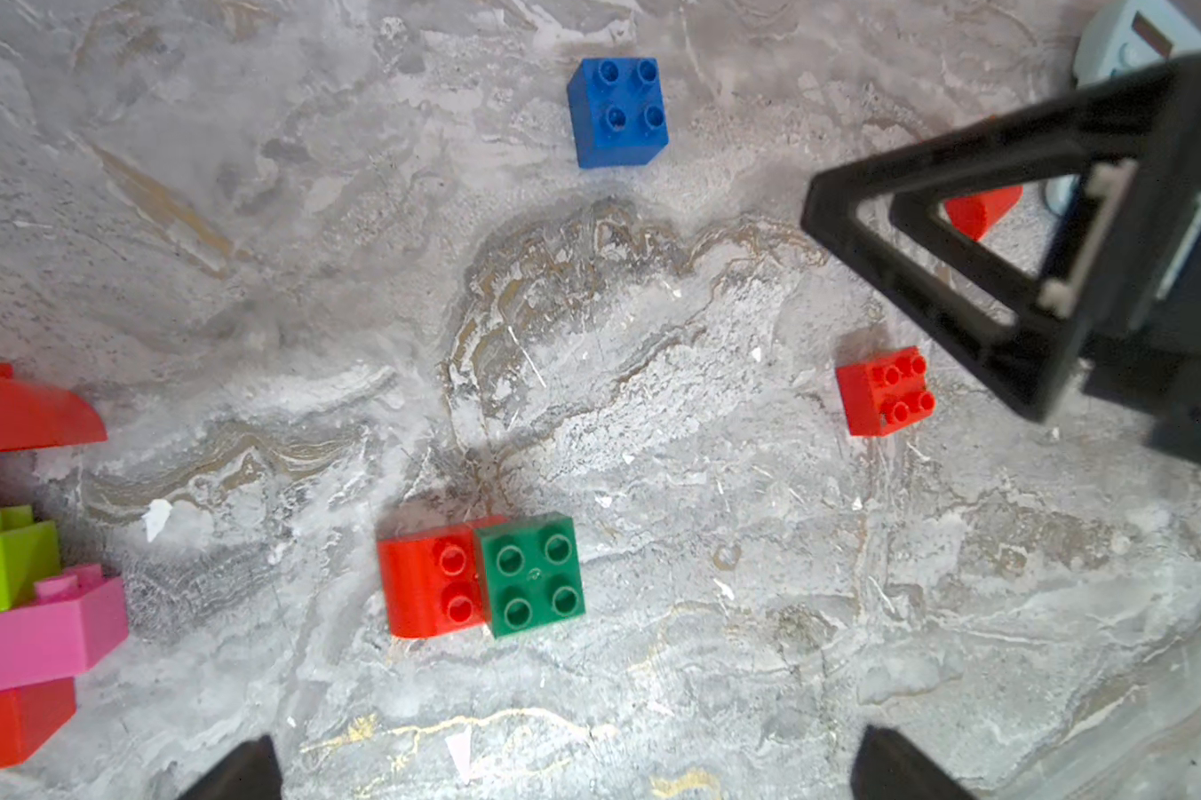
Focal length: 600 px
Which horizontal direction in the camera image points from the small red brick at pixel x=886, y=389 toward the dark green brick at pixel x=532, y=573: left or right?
left
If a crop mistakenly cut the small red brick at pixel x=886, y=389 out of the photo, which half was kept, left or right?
left
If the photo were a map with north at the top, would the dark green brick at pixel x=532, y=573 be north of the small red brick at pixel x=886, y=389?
no
